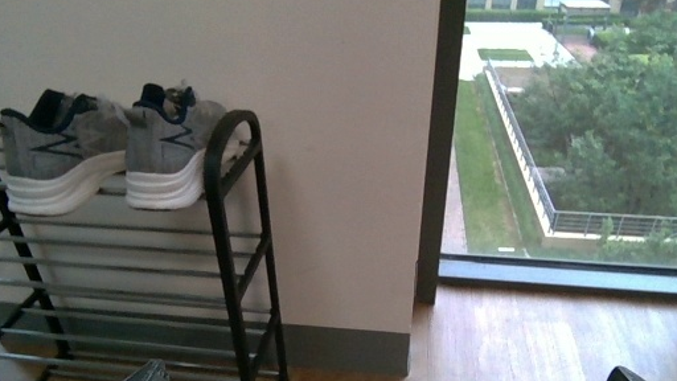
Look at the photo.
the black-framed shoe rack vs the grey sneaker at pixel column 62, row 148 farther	black-framed shoe rack
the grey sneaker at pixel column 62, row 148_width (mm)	140
